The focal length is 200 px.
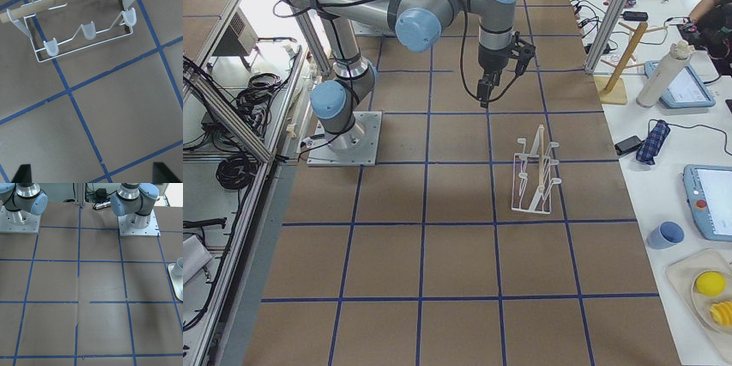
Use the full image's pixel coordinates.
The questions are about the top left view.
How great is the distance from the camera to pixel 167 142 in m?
0.514

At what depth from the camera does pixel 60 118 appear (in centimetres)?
48.3

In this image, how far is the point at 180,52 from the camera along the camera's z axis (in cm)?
49.5

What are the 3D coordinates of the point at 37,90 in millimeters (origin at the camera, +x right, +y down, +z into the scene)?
(-130, -2, 472)

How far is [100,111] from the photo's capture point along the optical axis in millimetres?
491

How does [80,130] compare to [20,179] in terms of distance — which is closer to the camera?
[20,179]

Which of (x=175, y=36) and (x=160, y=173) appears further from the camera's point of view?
(x=175, y=36)

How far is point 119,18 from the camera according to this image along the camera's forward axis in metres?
0.474

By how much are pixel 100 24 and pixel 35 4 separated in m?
0.210

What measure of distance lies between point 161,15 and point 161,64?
0.113 m

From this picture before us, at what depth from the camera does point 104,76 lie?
0.484m

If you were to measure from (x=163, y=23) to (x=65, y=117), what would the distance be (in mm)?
322

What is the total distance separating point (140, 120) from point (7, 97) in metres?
0.329

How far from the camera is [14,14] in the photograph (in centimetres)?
28.7

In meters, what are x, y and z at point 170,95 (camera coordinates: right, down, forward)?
(0.193, 0.010, 0.504)

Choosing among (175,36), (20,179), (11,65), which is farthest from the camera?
(175,36)

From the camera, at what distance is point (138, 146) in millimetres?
508
